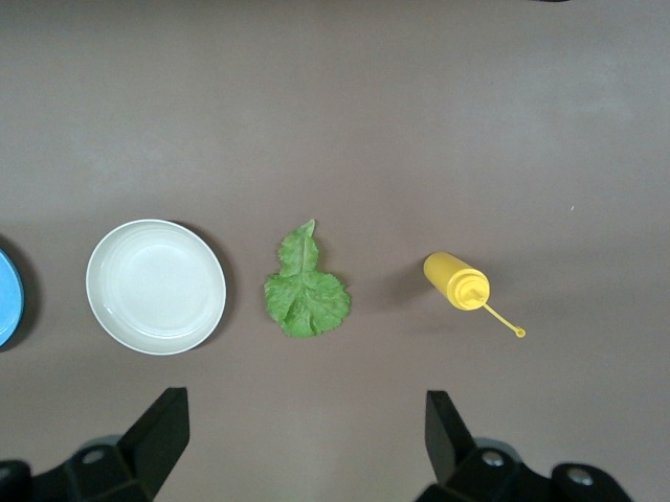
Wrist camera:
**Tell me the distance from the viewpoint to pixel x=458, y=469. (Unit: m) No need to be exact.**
Pixel x=458, y=469 appears at a camera distance of 0.11 metres.

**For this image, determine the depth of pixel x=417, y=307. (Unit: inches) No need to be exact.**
In this image, the depth of pixel x=417, y=307 is roughly 23 inches.

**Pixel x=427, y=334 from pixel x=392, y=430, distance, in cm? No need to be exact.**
The real-world distance between pixel x=427, y=334 and pixel x=392, y=430 is approximately 17 centimetres.

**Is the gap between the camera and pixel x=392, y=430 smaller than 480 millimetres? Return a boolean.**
false

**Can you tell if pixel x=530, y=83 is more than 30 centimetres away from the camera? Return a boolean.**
true

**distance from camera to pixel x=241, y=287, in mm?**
Pixel x=241, y=287 lies at roughly 593 millimetres from the camera.

